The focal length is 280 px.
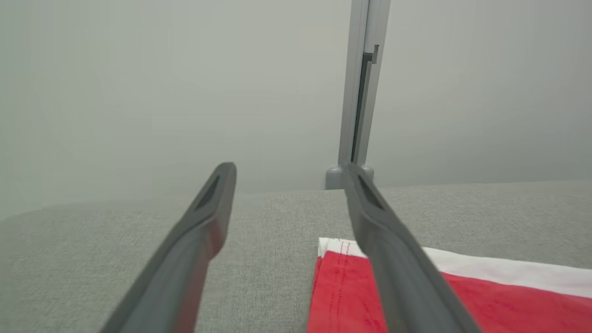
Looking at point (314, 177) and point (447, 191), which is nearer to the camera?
point (447, 191)

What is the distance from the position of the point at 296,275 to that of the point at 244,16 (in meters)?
0.434

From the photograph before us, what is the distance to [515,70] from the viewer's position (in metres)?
0.543

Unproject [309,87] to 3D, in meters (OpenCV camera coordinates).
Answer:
(0.025, -0.155, 0.542)

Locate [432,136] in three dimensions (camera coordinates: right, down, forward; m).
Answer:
(0.301, -0.066, 0.615)

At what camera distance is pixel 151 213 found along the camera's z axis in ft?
1.065

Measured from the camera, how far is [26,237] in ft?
0.958

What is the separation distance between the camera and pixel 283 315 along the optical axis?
20.3cm

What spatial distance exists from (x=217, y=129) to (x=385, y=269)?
1.802 ft

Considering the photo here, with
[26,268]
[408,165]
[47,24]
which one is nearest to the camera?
[26,268]

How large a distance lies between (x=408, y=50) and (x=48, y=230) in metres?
0.605

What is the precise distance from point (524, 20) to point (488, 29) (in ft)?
0.228

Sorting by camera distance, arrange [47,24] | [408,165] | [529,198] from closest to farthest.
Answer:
[529,198] → [47,24] → [408,165]

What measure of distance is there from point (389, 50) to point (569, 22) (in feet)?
1.160

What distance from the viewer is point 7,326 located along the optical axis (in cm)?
19.8

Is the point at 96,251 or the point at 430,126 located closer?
the point at 96,251

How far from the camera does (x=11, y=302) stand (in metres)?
0.216

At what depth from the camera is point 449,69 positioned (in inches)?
21.18

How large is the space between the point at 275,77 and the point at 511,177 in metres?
0.619

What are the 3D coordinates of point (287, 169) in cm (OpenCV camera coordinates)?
(-2.0, 0.6, 63.4)

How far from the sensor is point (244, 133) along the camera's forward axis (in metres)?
0.584

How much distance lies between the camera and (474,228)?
0.280m
